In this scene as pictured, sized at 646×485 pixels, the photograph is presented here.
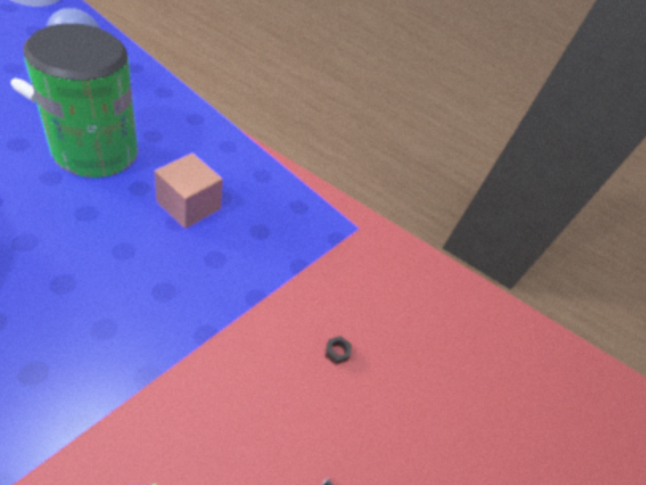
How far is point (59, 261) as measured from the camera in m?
0.410

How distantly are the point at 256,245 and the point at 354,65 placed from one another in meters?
2.226

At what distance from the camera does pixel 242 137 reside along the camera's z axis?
21.62 inches

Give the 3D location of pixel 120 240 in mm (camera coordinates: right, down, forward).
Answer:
(-171, -1, 434)

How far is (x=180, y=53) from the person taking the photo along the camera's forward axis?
2258 millimetres

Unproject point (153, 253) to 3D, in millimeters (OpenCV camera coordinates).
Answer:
(-143, 10, 432)

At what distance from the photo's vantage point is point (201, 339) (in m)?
0.391

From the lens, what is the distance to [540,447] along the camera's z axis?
1.277 feet

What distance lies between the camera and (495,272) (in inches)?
69.38

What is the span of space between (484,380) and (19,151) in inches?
18.15

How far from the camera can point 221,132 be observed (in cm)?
54.7

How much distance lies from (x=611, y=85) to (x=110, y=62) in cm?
122.3

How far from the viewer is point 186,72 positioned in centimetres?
218.2
